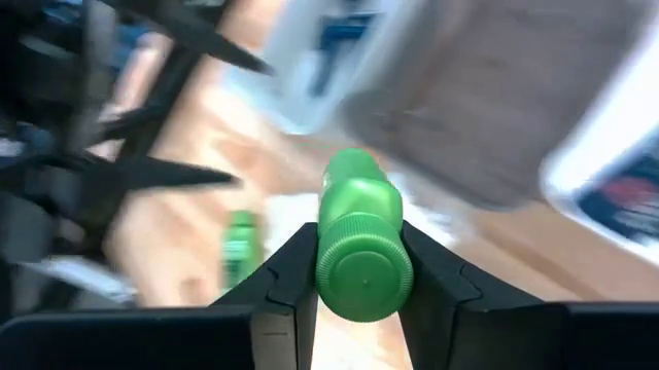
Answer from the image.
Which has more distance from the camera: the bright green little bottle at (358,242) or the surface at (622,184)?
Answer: The surface at (622,184), I'd say.
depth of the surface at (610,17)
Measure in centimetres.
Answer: That's 23.8 cm.
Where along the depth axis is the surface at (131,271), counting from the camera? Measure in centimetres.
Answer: Looks like 47.8 cm.
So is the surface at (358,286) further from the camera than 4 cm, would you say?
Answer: yep
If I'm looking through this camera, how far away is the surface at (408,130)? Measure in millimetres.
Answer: 300 mm or so.
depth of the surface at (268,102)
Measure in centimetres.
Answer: Around 36.8 cm.
